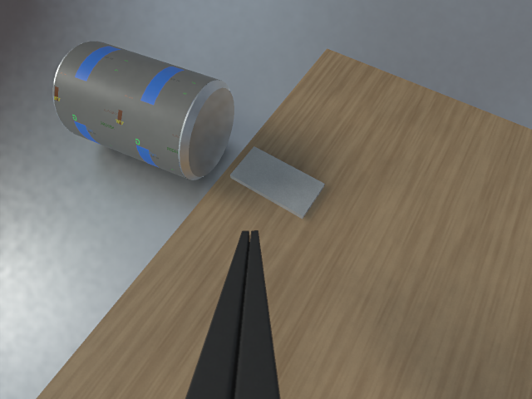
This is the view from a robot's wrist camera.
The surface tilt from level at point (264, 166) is 0°.
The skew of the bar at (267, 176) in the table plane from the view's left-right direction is 33°.
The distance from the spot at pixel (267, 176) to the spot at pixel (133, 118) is 103 millimetres.
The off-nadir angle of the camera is 29°.
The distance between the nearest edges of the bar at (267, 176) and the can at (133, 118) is 15 millimetres.
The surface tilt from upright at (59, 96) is 38°.
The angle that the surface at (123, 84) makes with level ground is 17°.
